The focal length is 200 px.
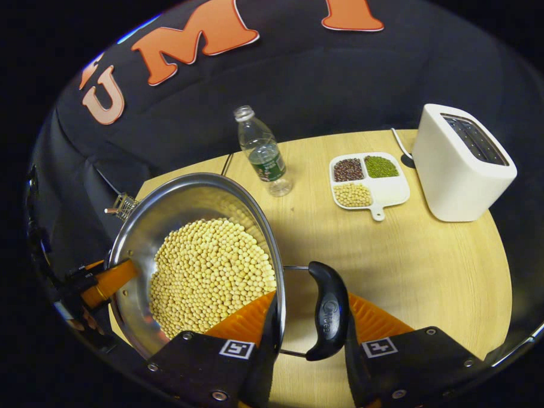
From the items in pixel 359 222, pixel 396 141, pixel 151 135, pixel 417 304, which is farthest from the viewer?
pixel 151 135

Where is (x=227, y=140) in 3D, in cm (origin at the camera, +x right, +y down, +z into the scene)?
(-16.6, -26.3, 67.6)

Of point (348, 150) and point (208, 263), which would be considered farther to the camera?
point (348, 150)

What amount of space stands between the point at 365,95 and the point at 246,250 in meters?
0.565

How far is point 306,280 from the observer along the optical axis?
0.308 m

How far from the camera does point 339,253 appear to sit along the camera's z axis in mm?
321

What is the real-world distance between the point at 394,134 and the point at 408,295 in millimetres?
469

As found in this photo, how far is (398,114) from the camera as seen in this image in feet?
1.547

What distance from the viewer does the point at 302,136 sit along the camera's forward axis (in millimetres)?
630

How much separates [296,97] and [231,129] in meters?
0.251

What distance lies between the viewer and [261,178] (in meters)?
0.407

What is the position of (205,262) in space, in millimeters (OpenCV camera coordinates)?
(-83, 78, 223)

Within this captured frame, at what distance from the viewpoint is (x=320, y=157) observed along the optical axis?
1.628 ft

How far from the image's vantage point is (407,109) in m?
0.444

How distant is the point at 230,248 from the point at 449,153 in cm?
33.6

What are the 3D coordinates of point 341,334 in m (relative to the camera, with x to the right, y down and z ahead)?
(0.038, 0.086, 0.086)

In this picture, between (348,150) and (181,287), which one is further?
(348,150)

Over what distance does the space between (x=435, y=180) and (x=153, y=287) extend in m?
0.497

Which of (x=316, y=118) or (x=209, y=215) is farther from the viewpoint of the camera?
(x=316, y=118)

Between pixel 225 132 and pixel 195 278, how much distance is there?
22.88 inches

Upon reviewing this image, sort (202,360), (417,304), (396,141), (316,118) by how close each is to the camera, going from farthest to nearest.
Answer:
(316,118) → (396,141) → (417,304) → (202,360)

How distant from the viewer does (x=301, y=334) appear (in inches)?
9.75

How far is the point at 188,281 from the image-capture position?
0.709 feet
